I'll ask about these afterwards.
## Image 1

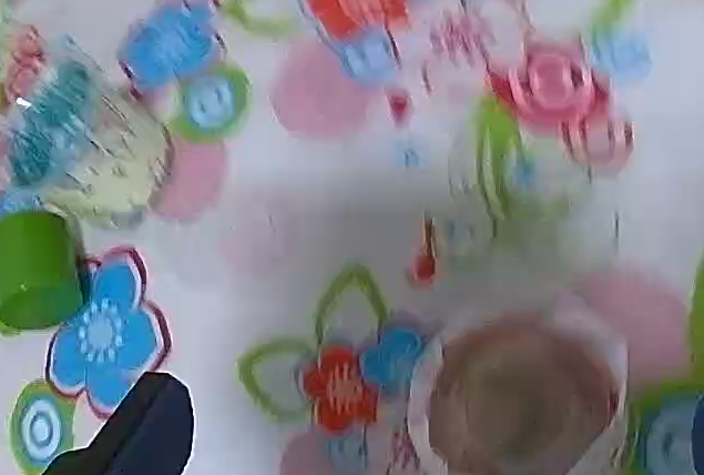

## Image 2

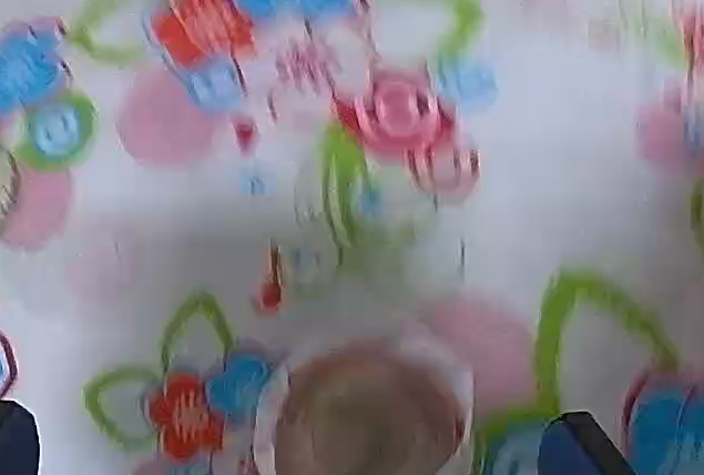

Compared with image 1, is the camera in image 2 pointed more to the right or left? right
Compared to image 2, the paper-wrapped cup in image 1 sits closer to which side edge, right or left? right
